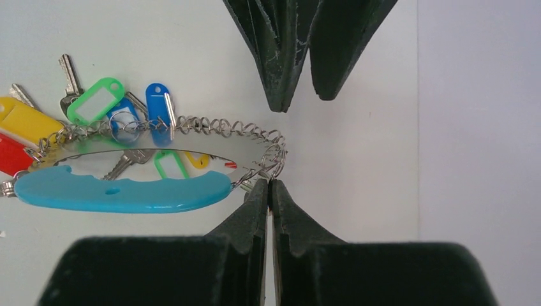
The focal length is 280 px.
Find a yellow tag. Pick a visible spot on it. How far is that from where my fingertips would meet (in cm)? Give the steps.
Where the fingertips would meet: pixel (269, 185), depth ~ 14.9 cm
Yellow tag: pixel (22, 121), depth ~ 20.0 cm
Ahead = object depth - fingertip depth = 20.0 - 14.9 = 5.1 cm
Right of the fingertips ~ -18.2 cm
Down from the fingertips ~ -4.1 cm
Distance = sqrt(ahead**2 + right**2 + down**2) = sqrt(5.1**2 + (-18.2)**2 + (-4.1)**2) = 19.3 cm
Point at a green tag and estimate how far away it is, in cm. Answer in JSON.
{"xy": [96, 102], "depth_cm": 22.6}
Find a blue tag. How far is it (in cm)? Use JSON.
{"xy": [156, 108], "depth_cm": 25.7}
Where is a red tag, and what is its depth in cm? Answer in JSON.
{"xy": [9, 157], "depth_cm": 19.5}
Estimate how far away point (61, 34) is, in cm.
21.7
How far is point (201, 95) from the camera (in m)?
0.290
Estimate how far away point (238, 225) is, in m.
0.085
